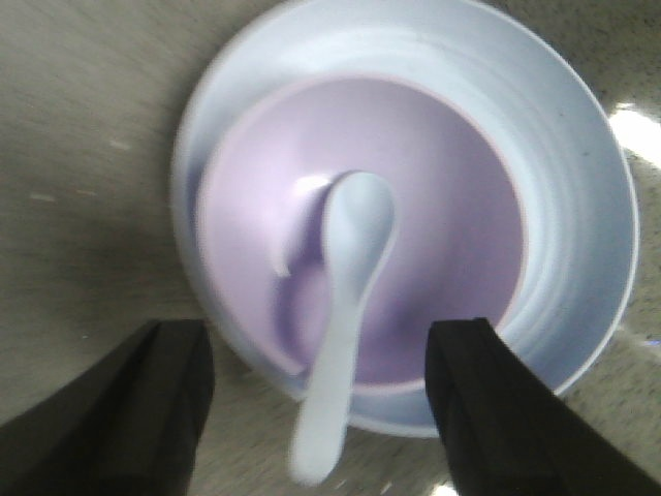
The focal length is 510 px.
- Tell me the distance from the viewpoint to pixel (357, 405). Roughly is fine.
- Around 22 cm.
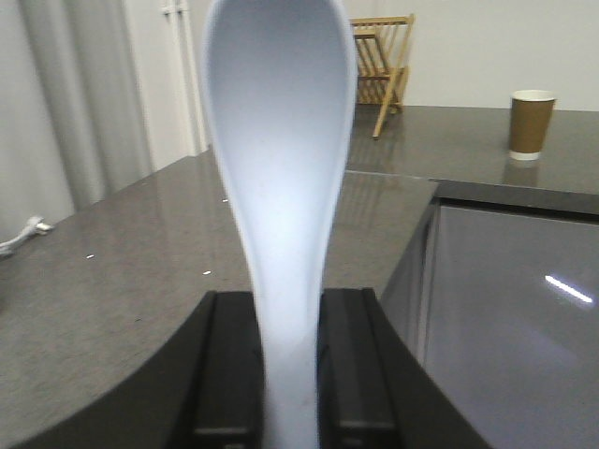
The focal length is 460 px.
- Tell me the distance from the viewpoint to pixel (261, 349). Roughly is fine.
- Around 10 cm.
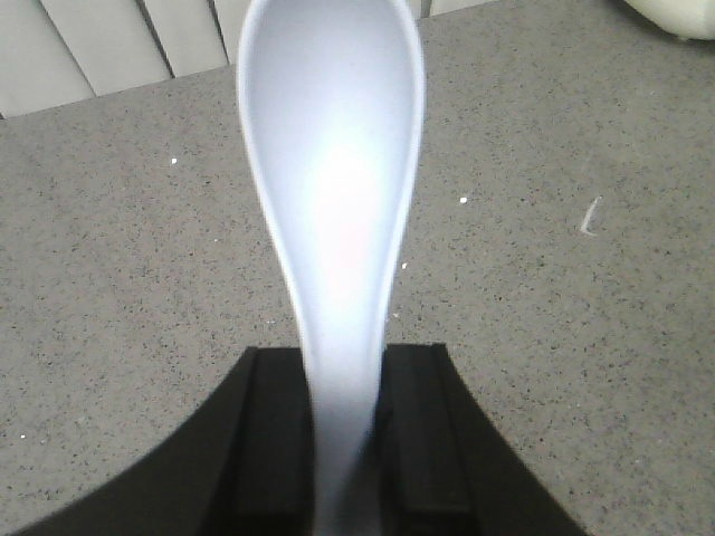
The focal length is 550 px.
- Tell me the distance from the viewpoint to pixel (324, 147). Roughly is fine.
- Around 11 cm.
